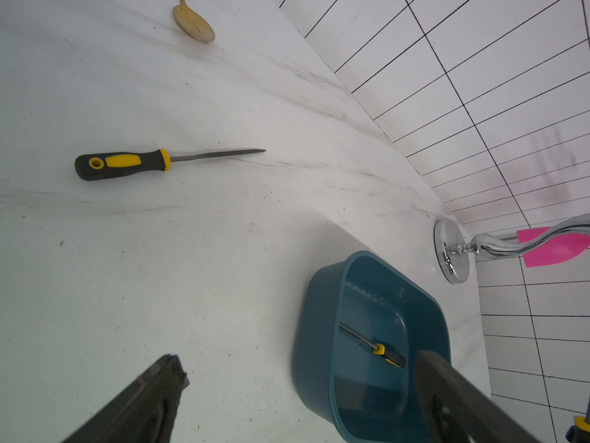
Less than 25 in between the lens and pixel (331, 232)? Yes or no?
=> yes
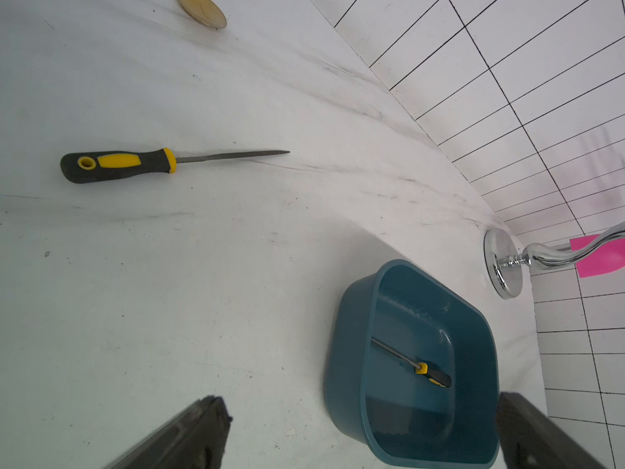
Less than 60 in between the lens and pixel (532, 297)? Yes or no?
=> yes
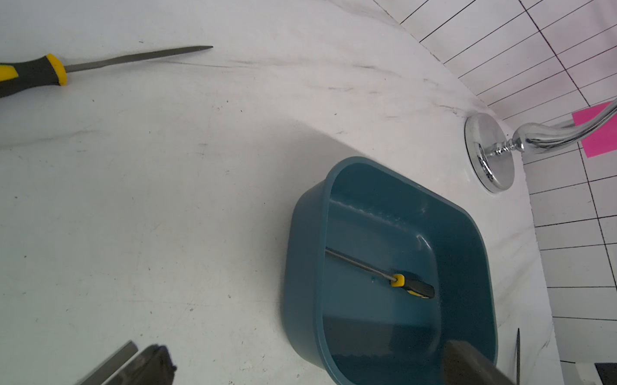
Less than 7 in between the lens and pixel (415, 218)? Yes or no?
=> no
